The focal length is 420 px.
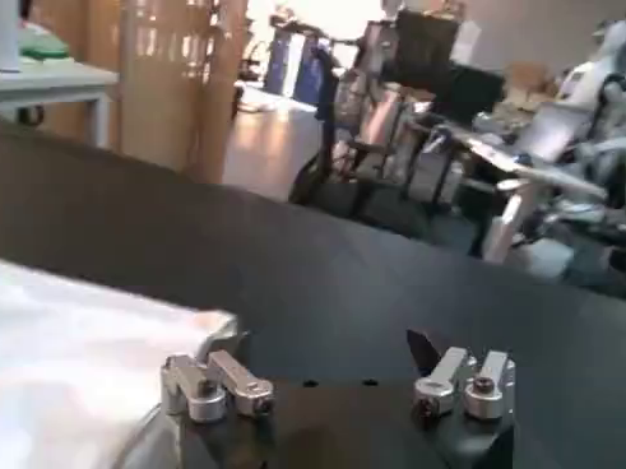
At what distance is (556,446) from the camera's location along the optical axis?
258mm

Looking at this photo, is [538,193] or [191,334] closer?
[191,334]

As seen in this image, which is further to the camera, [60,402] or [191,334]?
[191,334]

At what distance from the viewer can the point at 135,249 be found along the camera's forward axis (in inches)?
14.09

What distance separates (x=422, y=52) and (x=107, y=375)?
214.8 cm

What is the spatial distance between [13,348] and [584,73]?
2.917 m

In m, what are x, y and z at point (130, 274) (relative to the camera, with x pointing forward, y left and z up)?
(0.322, 0.142, -0.031)

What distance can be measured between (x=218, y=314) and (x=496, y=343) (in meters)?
0.232

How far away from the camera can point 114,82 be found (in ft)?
3.506

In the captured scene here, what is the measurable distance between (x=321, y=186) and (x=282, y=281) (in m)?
1.232

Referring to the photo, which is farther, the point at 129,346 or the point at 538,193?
the point at 538,193

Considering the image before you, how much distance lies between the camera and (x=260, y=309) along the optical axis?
32.0 centimetres

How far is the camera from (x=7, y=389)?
20.3cm

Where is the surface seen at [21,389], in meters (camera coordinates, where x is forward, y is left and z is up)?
(0.205, 0.146, -0.078)

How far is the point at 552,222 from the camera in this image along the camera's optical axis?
1.789 meters

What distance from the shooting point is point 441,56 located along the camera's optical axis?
2.028 metres

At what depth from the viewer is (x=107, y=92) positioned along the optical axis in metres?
1.075

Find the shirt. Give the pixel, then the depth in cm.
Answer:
(15, 344), 22.9 cm
